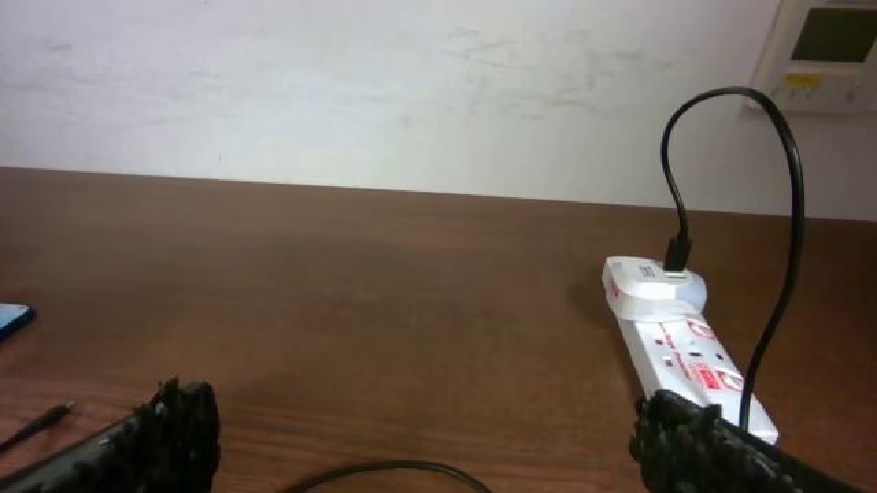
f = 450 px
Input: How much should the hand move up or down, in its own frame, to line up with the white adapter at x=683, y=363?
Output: Down: 13.5 centimetres.
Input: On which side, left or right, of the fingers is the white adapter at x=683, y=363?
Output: right
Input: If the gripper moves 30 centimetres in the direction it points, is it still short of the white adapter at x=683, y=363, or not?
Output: No.
